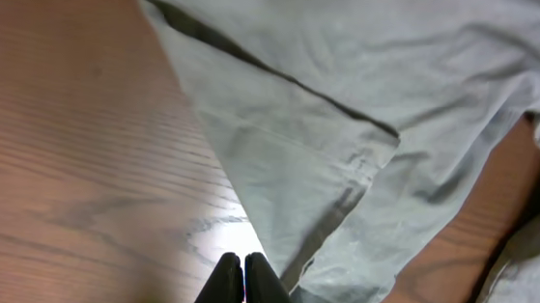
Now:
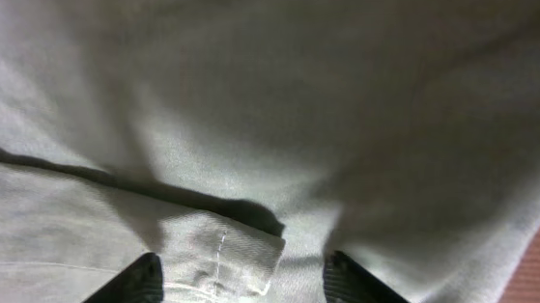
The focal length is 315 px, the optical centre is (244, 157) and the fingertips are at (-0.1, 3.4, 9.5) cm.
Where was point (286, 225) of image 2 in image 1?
[400, 134]
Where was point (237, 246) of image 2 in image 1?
[379, 141]
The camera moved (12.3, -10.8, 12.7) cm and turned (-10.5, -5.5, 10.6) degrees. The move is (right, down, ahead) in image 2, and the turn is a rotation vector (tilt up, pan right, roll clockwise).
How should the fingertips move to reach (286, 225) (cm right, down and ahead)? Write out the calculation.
Same point in image 1: (400, 134)
Lens distortion: small
With the camera's turn undone = (400, 134) rotated by (10.5, 5.5, -10.6) degrees = (434, 37)
Shift in y = 37 - 225 = -188 px
Pixels from centre = 37 - 157 = -120 px
Depth = (focal length * move down - pixels from centre * move ahead) / shift = (315 * (-10.8) - (-120) * 12.7) / (-188) = (-3402 - (-1524)) / (-188) = -1878 / (-188) = 10.0 cm
Right of the camera = (x - centre x) * depth / focal length = (286 - 244) * 10.0 / 315 = 1.3 cm
Down from the camera = (y - centre y) * depth / focal length = (225 - 157) * 10.0 / 315 = 2.2 cm
Offset = (right, down, depth) - fingertips = (1.3, 2.2, 10.0) - (-0.1, 3.4, 9.5) = (1.4, -1.2, 0.5) cm
Between the fingers? maybe
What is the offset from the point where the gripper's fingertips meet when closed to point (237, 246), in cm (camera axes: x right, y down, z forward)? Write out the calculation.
Same point in image 1: (379, 141)
Lens distortion: small
With the camera's turn undone = (379, 141) rotated by (10.5, 5.5, -10.6) degrees = (411, 50)
Shift in y = 50 - 246 = -196 px
Pixels from centre = 50 - 157 = -107 px
Depth = (focal length * move down - pixels from centre * move ahead) / shift = (315 * (-10.8) - (-107) * 12.7) / (-196) = (-3402 - (-1358.9)) / (-196) = -2043.1 / (-196) = 10.4 cm
Right of the camera = (x - centre x) * depth / focal length = (237 - 244) * 10.4 / 315 = -0.2 cm
Down from the camera = (y - centre y) * depth / focal length = (246 - 157) * 10.4 / 315 = 2.9 cm
Offset = (right, down, depth) - fingertips = (-0.2, 2.9, 10.4) - (-0.1, 3.4, 9.5) = (-0.1, -0.5, 0.9) cm
Between the fingers? maybe
